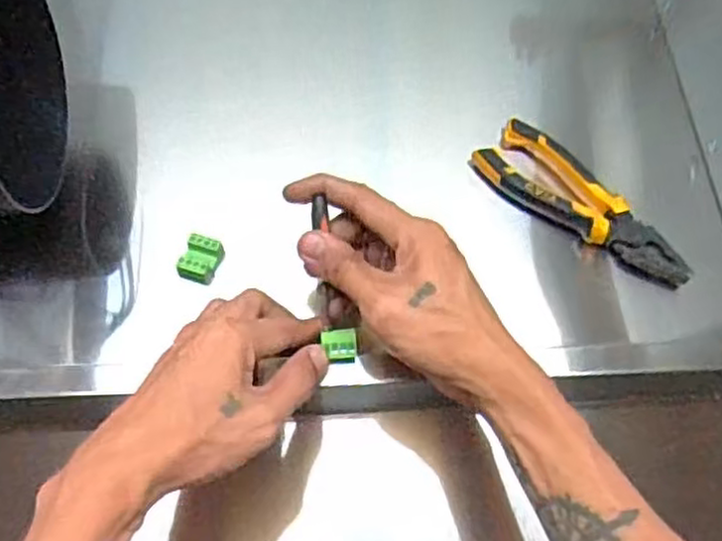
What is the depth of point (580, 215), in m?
0.49
